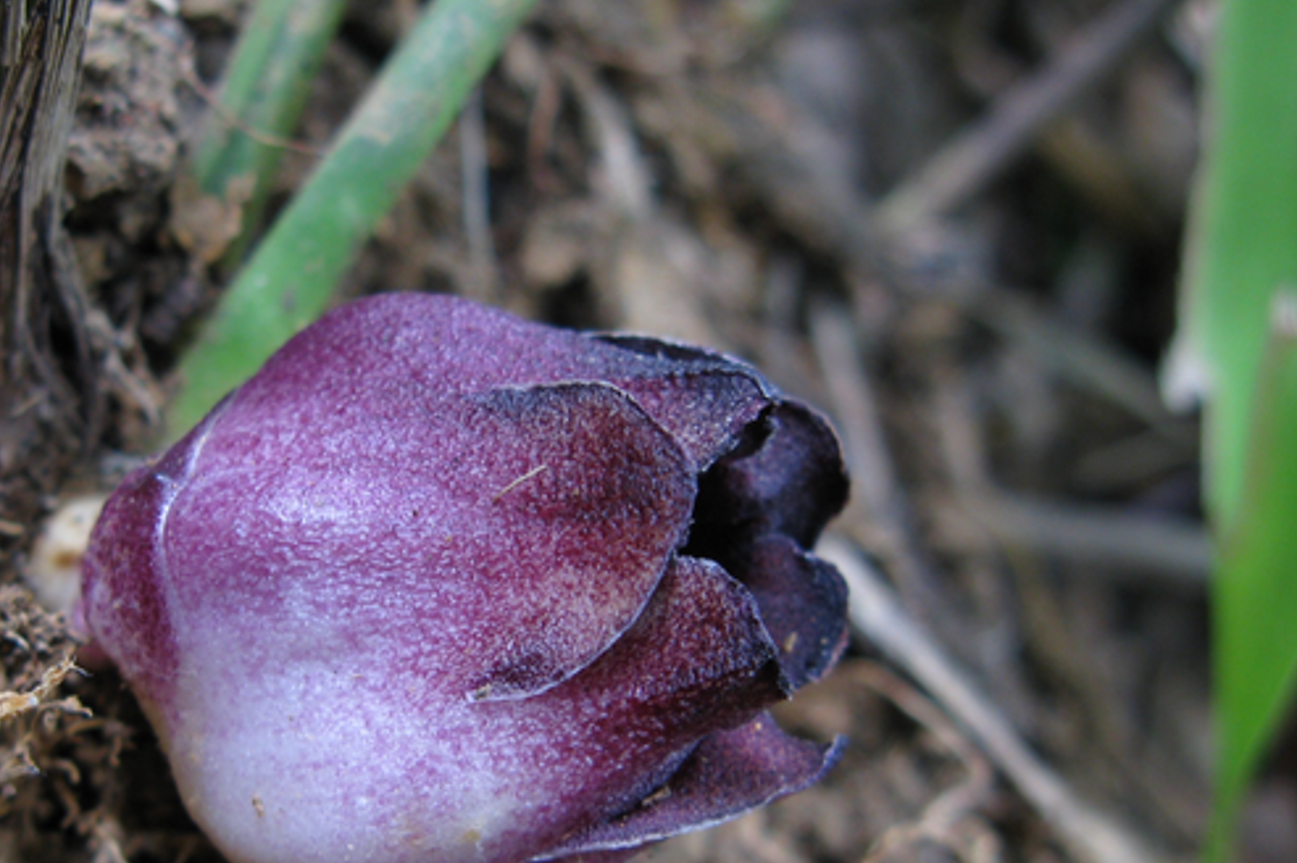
In camera coordinates, the purple flower bud @ column 469, row 611 has a depth of 0.052 m.
